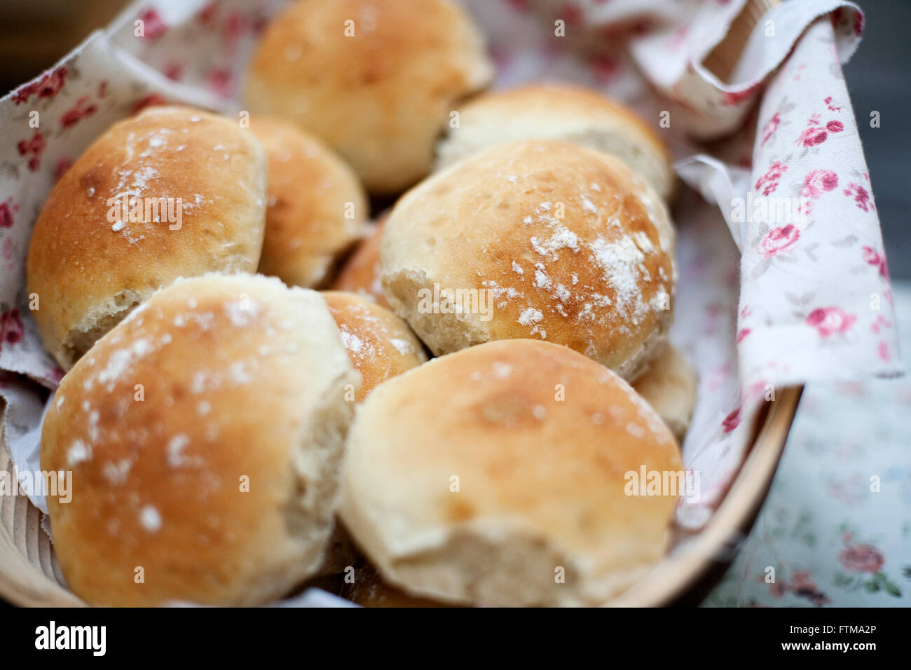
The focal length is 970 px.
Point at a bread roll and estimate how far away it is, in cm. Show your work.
Location: (507, 479)
Endpoints: (345, 472), (676, 496)
Span in pixels = √((676 − 345)² + (496 − 472)²) = 332 px
Real span ≈ 8.5 cm
Depth = focal length × real span / span in pixels = 970 × 8.5 / 332 = 24.8 cm
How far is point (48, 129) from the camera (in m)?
0.351
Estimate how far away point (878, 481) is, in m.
0.362
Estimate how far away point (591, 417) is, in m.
0.261
